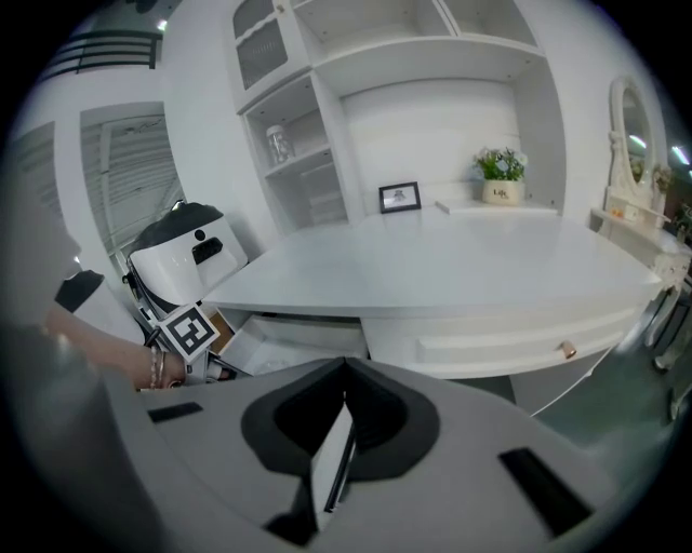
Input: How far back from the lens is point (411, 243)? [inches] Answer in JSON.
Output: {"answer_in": 11.2}
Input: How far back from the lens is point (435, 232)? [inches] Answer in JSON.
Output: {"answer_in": 12.0}
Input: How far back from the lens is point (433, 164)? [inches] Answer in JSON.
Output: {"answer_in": 19.9}
